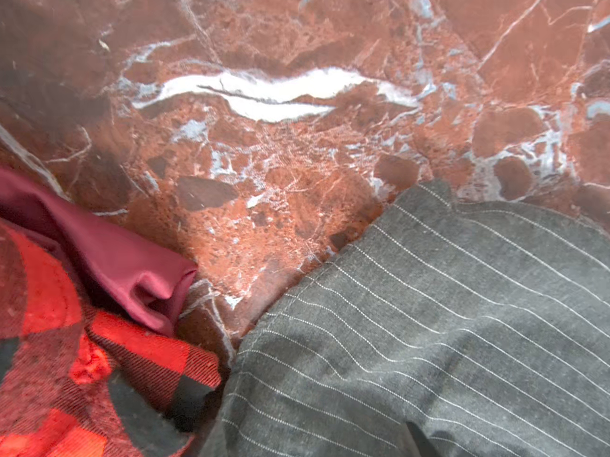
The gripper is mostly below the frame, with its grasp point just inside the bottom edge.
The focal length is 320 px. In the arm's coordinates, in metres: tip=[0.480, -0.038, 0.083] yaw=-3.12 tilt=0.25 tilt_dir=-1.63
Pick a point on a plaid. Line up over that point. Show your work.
Plaid: pixel (33, 404)
Going straight down, the gripper lands at: (305, 342)
Offset right in the picture ~ -0.094 m
Offset up in the picture ~ 0.002 m
Picture right, in the arm's axes = (cos(yaw), sin(yaw)) = (cos(-3.12), sin(-3.12)) = (-1.000, -0.022)
Picture up, in the arm's axes = (-sin(yaw), cos(yaw)) = (0.022, -1.000)
Move = offset right * picture right + offset up * picture up = -0.094 * (-1.000, -0.022) + 0.002 * (0.022, -1.000) = (0.094, 0.000) m
Goal = tip + move = (0.480, -0.038) + (0.094, 0.000) = (0.574, -0.038) m
Distance to move = sqrt(0.094**2 + 0.000**2) = 0.094 m
Lined up already (within 0.02 m)? 0.094 >= 0.02, so no
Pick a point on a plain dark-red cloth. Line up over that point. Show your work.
Plain dark-red cloth: pixel (133, 272)
Going straight down, the gripper lands at: (305, 342)
Offset right in the picture ~ -0.067 m
Offset up in the picture ~ 0.038 m
Picture right, in the arm's axes = (cos(yaw), sin(yaw)) = (cos(-3.12), sin(-3.12)) = (-1.000, -0.022)
Picture up, in the arm's axes = (-sin(yaw), cos(yaw)) = (0.022, -1.000)
Move = offset right * picture right + offset up * picture up = -0.067 * (-1.000, -0.022) + 0.038 * (0.022, -1.000) = (0.068, -0.037) m
Goal = tip + move = (0.480, -0.038) + (0.068, -0.037) = (0.548, -0.075) m
Distance to move = sqrt(0.068**2 + (-0.037)**2) = 0.077 m
Lined up already (within 0.02 m)? 0.077 >= 0.02, so no
